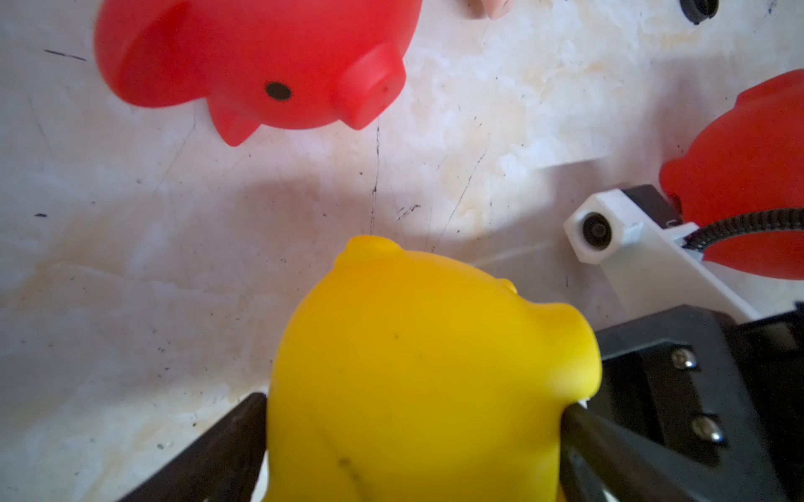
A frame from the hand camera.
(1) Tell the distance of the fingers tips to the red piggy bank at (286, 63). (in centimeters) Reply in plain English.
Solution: The separation between the fingertips and the red piggy bank at (286, 63) measures 11 cm.
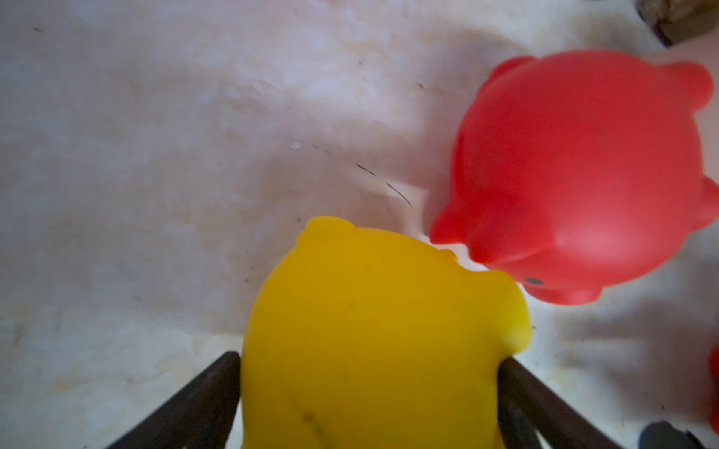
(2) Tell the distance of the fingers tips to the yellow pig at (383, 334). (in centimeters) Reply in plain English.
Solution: The separation between the fingertips and the yellow pig at (383, 334) measures 3 cm.
